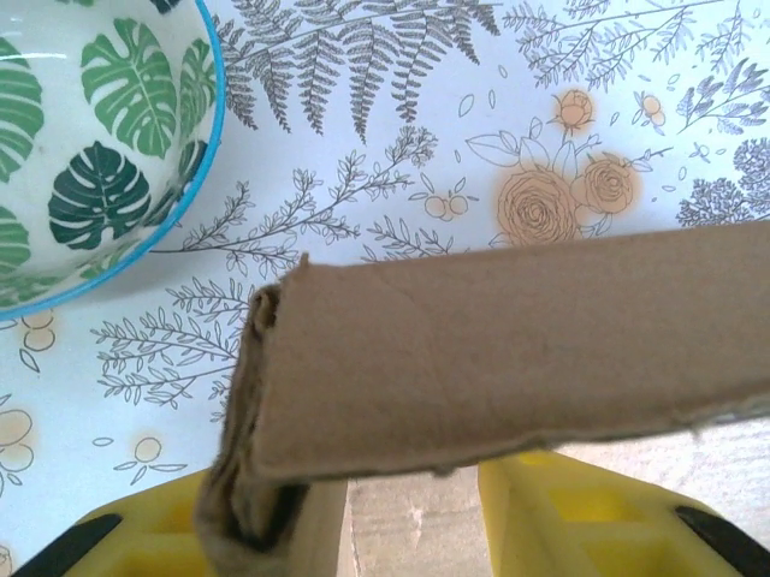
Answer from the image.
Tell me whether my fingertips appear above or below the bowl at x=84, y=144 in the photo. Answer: below
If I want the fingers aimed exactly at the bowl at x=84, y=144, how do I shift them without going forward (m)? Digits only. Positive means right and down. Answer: (-0.106, -0.047)
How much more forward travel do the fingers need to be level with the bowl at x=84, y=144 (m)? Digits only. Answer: 0.094
